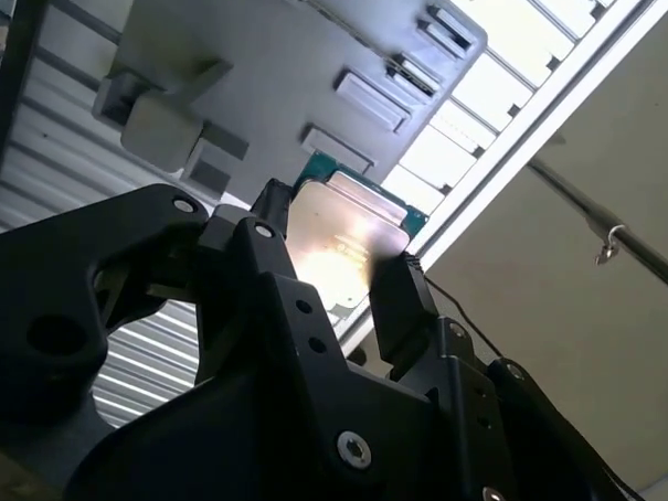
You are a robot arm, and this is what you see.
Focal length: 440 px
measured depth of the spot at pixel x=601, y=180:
50 in
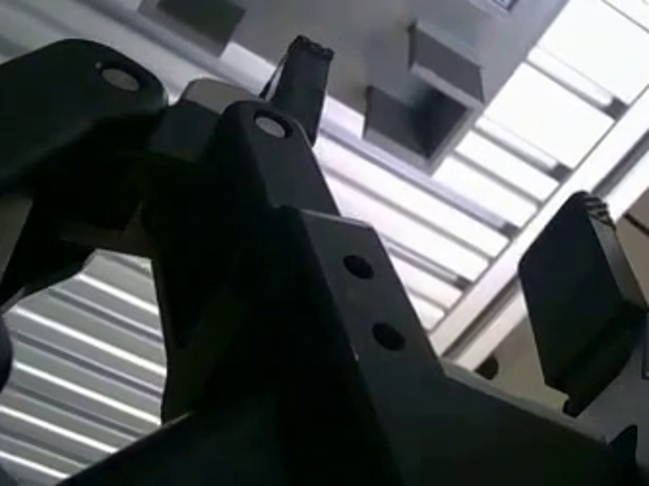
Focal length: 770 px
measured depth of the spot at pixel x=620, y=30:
12 in
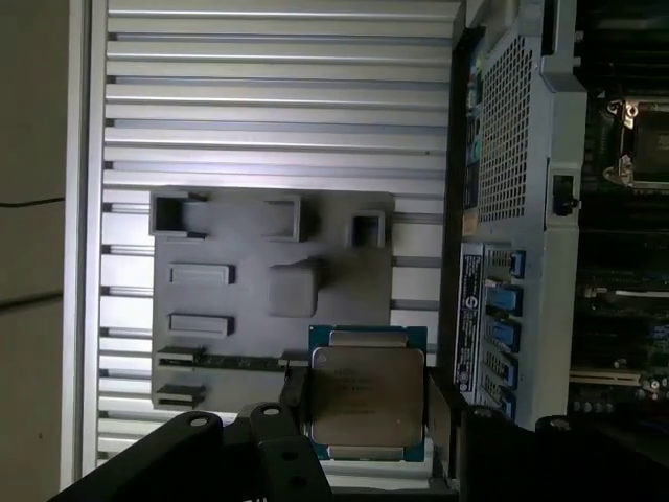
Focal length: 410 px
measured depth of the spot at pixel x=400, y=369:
6 in
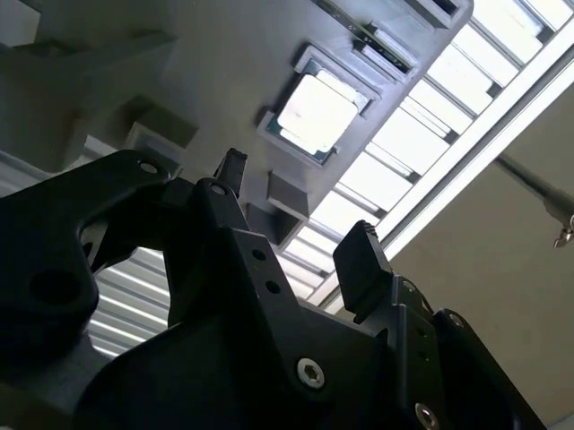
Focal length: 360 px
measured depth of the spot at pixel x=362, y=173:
11 in
